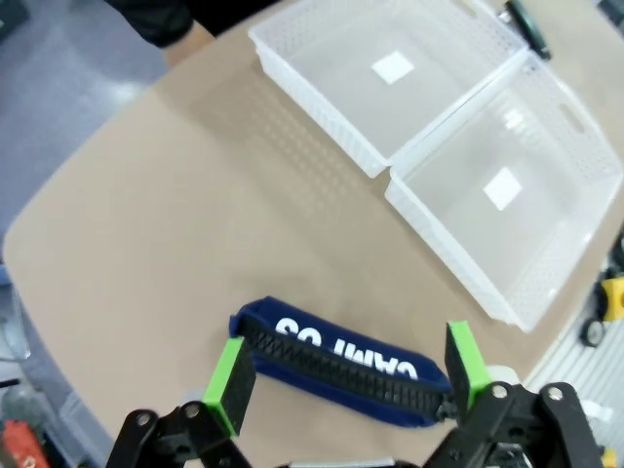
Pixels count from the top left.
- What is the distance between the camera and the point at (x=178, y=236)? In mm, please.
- about 369 mm
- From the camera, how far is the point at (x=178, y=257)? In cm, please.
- about 36.6 cm
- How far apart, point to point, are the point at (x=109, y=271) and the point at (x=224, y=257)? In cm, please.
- about 14.0 cm
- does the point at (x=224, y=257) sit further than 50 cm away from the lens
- no
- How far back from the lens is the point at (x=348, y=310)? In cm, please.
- about 36.7 cm
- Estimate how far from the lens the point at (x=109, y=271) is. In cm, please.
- about 35.8 cm
